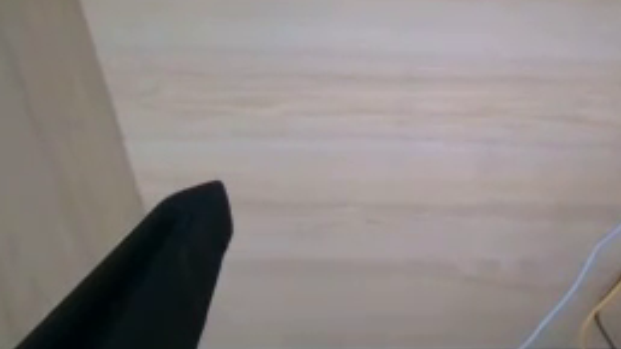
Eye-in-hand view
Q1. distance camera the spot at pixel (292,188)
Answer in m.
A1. 1.014 metres.

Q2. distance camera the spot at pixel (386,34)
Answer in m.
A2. 0.862 metres.

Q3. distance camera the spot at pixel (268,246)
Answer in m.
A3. 1.082 metres.

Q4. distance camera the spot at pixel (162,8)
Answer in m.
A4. 0.867 metres.

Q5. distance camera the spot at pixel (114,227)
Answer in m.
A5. 0.946 metres.

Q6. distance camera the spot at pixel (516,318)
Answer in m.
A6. 1.146 metres.

